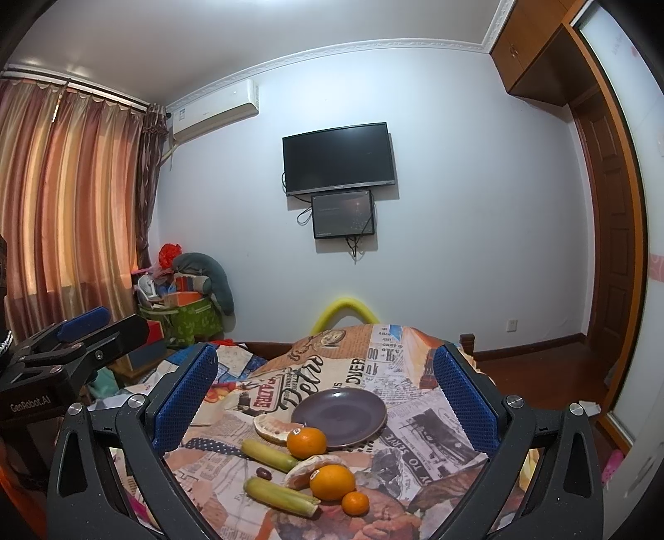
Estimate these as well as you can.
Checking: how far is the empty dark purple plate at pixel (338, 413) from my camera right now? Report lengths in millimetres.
495

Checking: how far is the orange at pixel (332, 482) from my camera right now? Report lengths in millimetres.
262

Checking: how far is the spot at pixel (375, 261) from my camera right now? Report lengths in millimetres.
1677

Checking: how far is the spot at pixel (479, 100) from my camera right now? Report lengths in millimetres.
1318

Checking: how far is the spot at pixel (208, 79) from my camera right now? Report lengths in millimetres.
1641

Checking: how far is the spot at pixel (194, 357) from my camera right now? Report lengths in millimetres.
94

